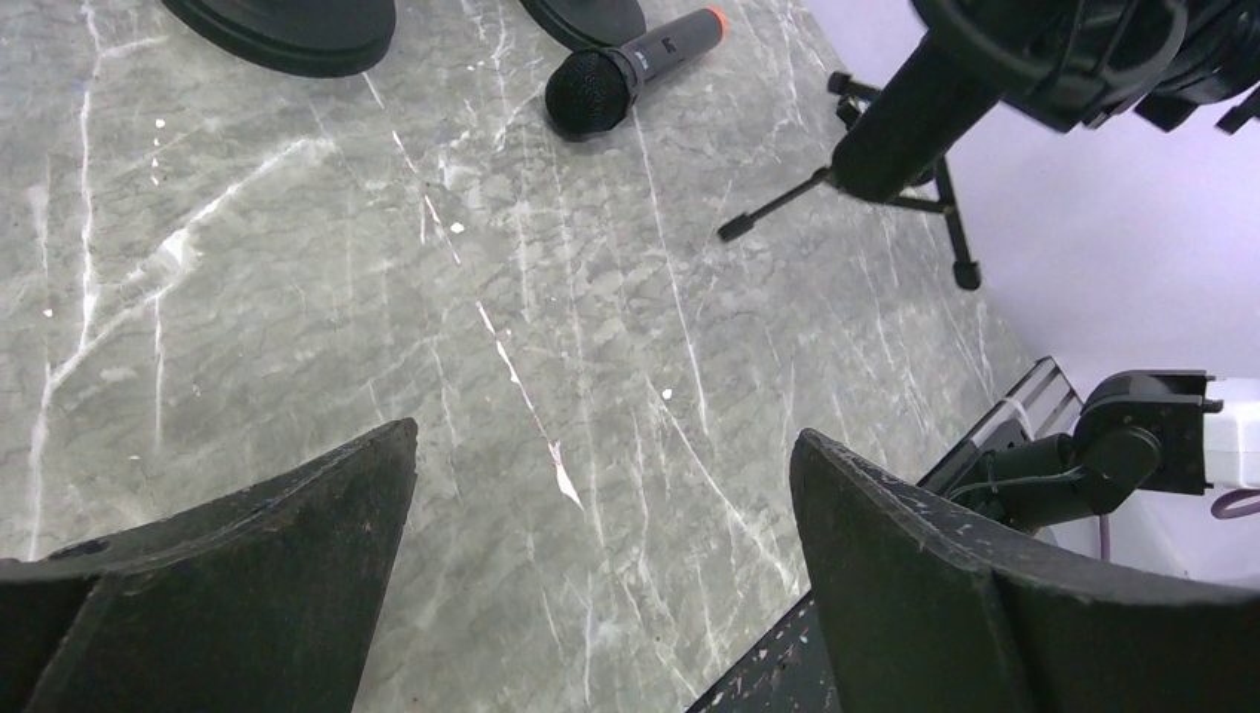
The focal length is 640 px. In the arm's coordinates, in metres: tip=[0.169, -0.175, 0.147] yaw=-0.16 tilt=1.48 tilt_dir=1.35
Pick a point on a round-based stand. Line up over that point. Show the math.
Round-based stand: pixel (312, 37)
Spot straight below the gripper: (410, 564)
Offset right in the image ≈ -0.101 m
Offset up in the image ≈ 0.230 m
Image right, in the arm's axes = (cos(yaw), sin(yaw)) = (cos(-0.16), sin(-0.16)) = (0.987, -0.159)
Image up, in the arm's axes = (-sin(yaw), cos(yaw)) = (0.159, 0.987)
Move = offset right × image right + offset up × image up = -0.101 × (0.987, -0.159) + 0.230 × (0.159, 0.987) = (-0.063, 0.243) m
Goal = tip + move = (0.169, -0.175) + (-0.063, 0.243) = (0.106, 0.068) m
Distance to move = √((-0.063)² + 0.243²) = 0.251 m
Already lined up (within 0.02 m)? 0.251 ≥ 0.02, so no
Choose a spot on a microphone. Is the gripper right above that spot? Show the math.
Microphone: pixel (596, 85)
Spot straight below the gripper: (410, 564)
Offset right in the image ≈ 0.040 m
Offset up in the image ≈ 0.270 m
Image right, in the arm's axes = (cos(yaw), sin(yaw)) = (cos(-0.16), sin(-0.16)) = (0.987, -0.159)
Image up, in the arm's axes = (-sin(yaw), cos(yaw)) = (0.159, 0.987)
Move = offset right × image right + offset up × image up = 0.040 × (0.987, -0.159) + 0.270 × (0.159, 0.987) = (0.082, 0.260) m
Goal = tip + move = (0.169, -0.175) + (0.082, 0.260) = (0.251, 0.085) m
Distance to move = √(0.082² + 0.260²) = 0.273 m
Lined up (within 0.02 m)? 0.273 ≥ 0.02, so no
